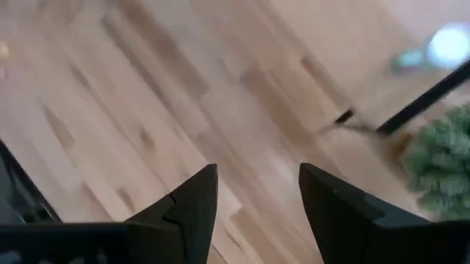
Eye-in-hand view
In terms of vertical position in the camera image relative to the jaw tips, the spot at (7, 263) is further down.
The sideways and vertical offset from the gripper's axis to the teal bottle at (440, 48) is 0.285m to the right and 0.049m up.
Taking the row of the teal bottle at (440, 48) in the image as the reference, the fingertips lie below it.
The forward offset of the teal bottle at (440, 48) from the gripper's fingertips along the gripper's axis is 0.275m.
